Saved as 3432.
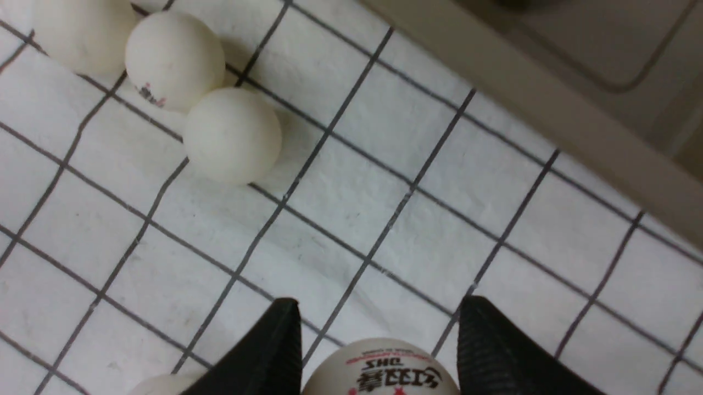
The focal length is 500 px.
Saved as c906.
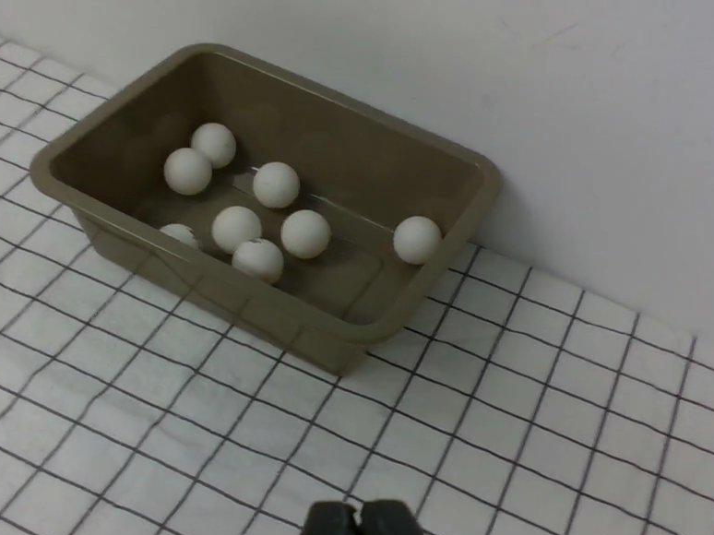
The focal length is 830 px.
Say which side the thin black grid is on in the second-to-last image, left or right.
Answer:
Left.
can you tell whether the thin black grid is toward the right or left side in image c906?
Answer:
Right.
